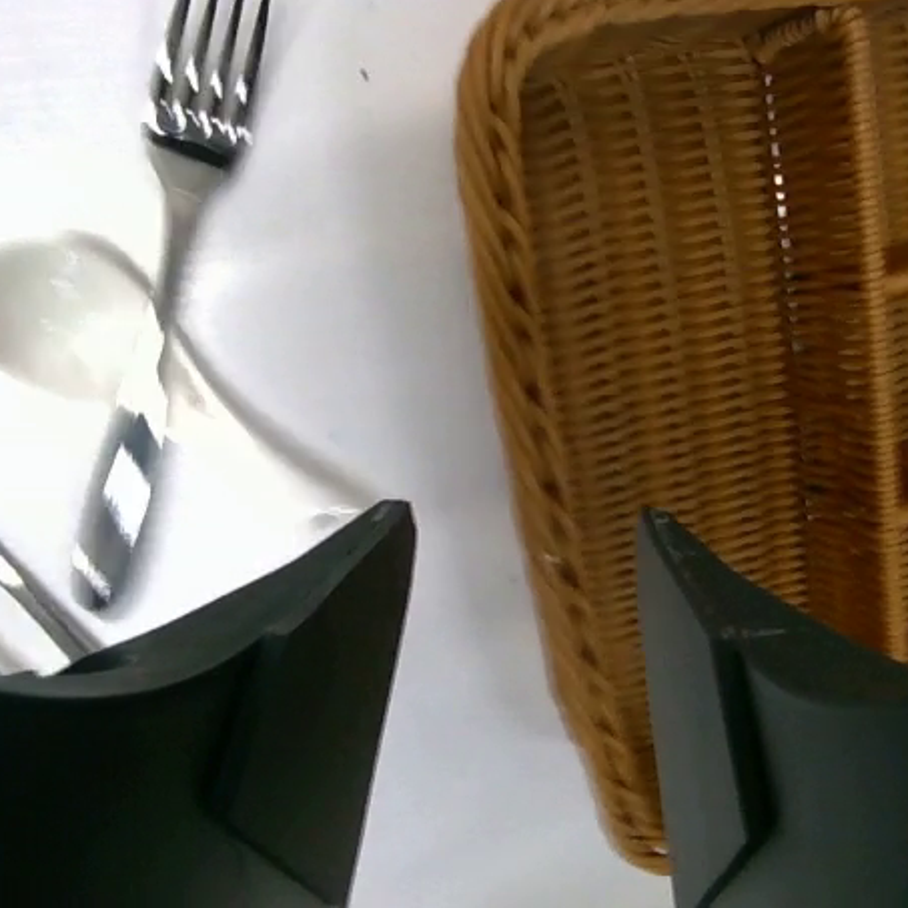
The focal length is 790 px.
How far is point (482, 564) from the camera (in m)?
0.290
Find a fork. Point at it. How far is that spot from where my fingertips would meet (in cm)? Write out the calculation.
Where the fingertips would meet: at (517, 522), depth ≈ 14.9 cm
Fork: at (195, 127), depth ≈ 22.9 cm
Forward = object depth - fingertip depth = 22.9 - 14.9 = 8.0 cm
Right of the fingertips ≈ -9.8 cm
Down from the fingertips ≈ -10.7 cm
Distance = √(forward² + right² + down²) = √(8.0² + (-9.8)² + (-10.7)²) = 16.6 cm
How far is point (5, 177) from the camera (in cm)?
21.6
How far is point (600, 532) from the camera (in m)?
0.295
